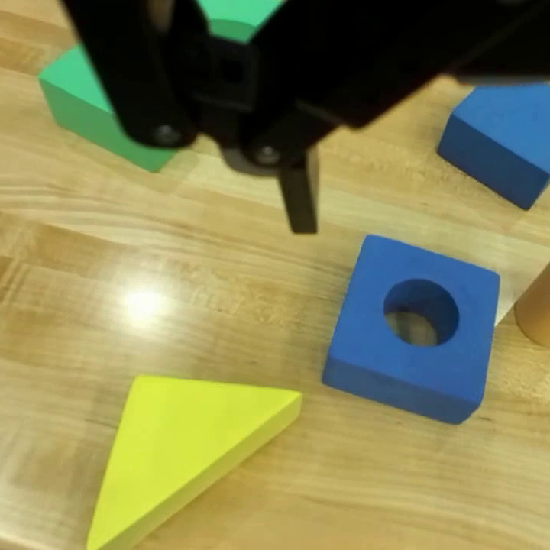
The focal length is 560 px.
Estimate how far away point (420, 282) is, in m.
0.234
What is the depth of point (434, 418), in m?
0.233
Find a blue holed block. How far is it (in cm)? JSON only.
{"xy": [422, 379], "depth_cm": 20.9}
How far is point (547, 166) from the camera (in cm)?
28.3
